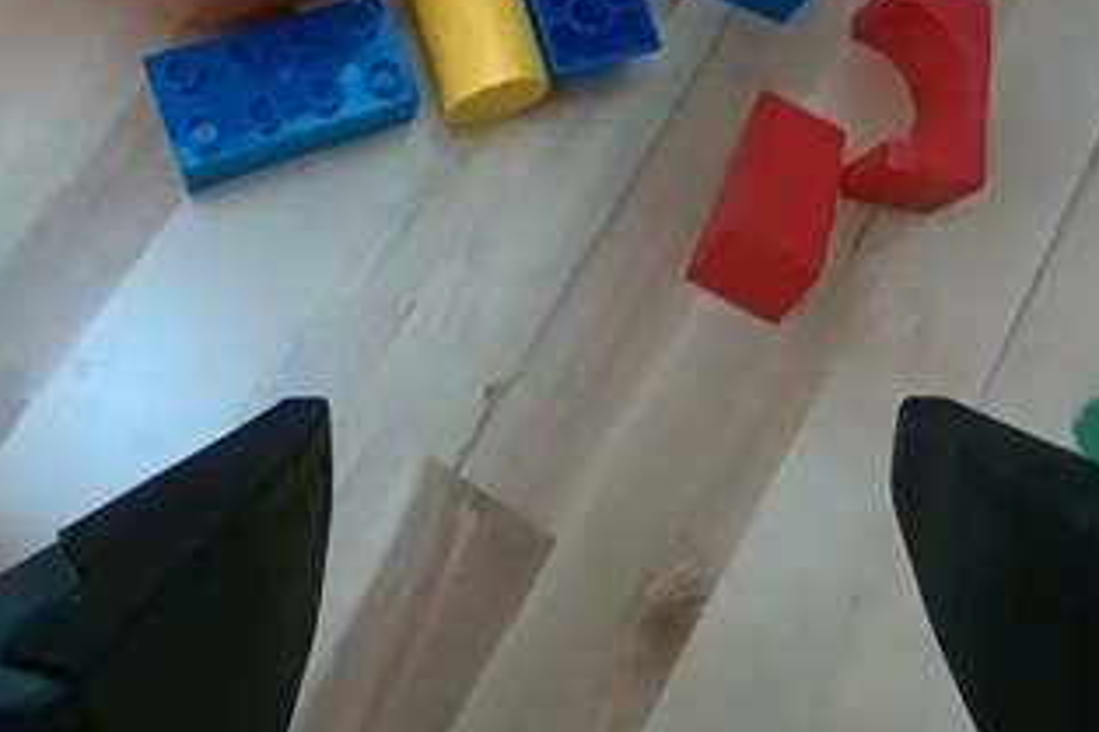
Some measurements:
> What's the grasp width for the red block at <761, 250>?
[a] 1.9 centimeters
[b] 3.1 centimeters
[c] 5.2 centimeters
b
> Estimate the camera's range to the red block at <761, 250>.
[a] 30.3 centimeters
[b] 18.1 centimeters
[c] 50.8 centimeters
a
